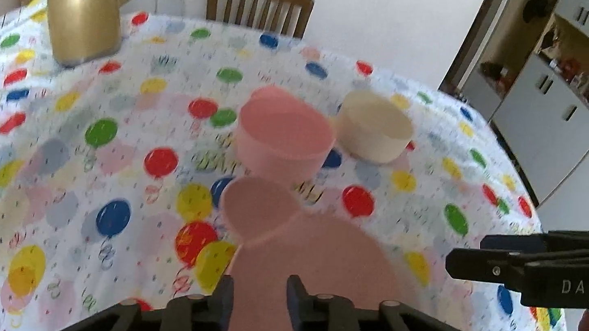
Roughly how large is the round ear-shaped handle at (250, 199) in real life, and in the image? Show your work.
Physical size ≈ 5.4 cm
Edges: (235, 179), (274, 230)
Size in pixels = √((274 - 235)² + (230 - 179)²) = 64 px
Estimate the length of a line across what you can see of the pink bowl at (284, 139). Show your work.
Physical size ≈ 10.6 cm
Edges: (239, 116), (323, 162)
Size in pixels = √((323 - 239)² + (162 - 116)²) = 96 px
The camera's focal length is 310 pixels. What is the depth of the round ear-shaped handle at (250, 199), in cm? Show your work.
Depth = focal length · physical size / size in pixels = 310 · 5.4 / 64 = 26.2 cm
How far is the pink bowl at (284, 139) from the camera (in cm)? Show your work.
Depth = focal length · physical size / size in pixels = 310 · 10.6 / 96 = 34.2 cm
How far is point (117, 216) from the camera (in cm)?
28.6
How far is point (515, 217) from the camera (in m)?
0.417
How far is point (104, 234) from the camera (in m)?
0.272
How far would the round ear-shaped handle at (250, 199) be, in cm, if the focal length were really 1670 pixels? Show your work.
Depth = focal length · physical size / size in pixels = 1670 · 5.4 / 64 = 140.9 cm
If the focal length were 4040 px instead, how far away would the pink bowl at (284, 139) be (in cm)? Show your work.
Depth = focal length · physical size / size in pixels = 4040 · 10.6 / 96 = 446.1 cm
